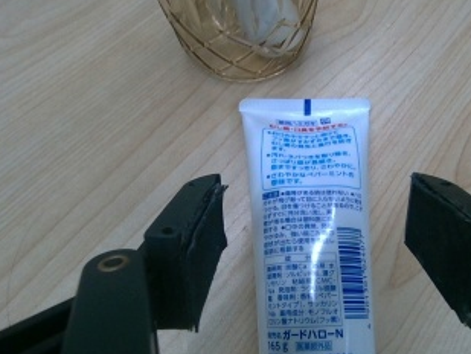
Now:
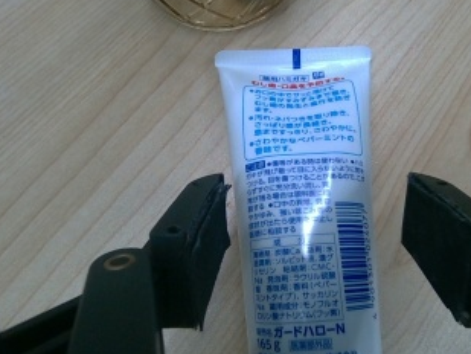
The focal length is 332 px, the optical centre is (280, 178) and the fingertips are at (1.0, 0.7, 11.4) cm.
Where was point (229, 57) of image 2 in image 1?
[251, 104]
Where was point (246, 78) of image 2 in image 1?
[264, 122]
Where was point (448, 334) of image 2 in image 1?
[437, 353]
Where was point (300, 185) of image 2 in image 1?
[308, 212]
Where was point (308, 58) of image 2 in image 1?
[317, 107]
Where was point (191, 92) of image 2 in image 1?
[217, 131]
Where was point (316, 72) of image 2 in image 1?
[323, 118]
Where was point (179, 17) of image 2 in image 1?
[210, 70]
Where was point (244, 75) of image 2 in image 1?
[263, 119]
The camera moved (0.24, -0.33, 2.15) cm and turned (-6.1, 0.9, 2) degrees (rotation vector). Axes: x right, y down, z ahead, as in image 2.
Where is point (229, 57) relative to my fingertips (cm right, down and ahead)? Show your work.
Match in image 1: (251, 104)
Lens distortion: small
With the camera's turn undone = (251, 104) rotated by (6.1, -0.9, -2) degrees = (242, 67)
Disparity in x = 242 − 229 = 13 px
Pixels from centre = 242 − 280 = -38 px
Depth = (focal length × move right − pixels from centre × move ahead) / disparity = (332 × 0.24 − (-38) × 2.15) / 13 = (79.68 − (-81.7)) / 13 = 161.38 / 13 = 12.4 cm
Right of the camera = (x − centre x) × depth / focal length = (229 − 280) × 12.4 / 332 = -1.9 cm
Down from the camera = (y − centre y) × depth / focal length = (57 − 178) × 12.4 / 332 = -4.5 cm
Offset = (right, down, depth) − fingertips = (-1.9, -4.5, 12.4) − (1.0, 0.7, 11.4) = (-2.9, -5.2, 1.0) cm
Is that point where the fingertips would close? no
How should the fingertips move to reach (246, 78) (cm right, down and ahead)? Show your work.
Match in image 1: (264, 122)
Lens distortion: small
With the camera's turn undone = (264, 122) rotated by (6.1, -0.9, -2) degrees = (256, 85)
Disparity in x = 256 − 246 = 10 px
Pixels from centre = 256 − 280 = -24 px
Depth = (focal length × move right − pixels from centre × move ahead) / disparity = (332 × 0.24 − (-24) × 2.15) / 10 = (79.68 − (-51.6)) / 10 = 131.28 / 10 = 13.1 cm
Right of the camera = (x − centre x) × depth / focal length = (246 − 280) × 13.1 / 332 = -1.3 cm
Down from the camera = (y − centre y) × depth / focal length = (78 − 178) × 13.1 / 332 = -3.9 cm
Offset = (right, down, depth) − fingertips = (-1.3, -3.9, 13.1) − (1.0, 0.7, 11.4) = (-2.3, -4.6, 1.7) cm
Is that point where the fingertips would close? no
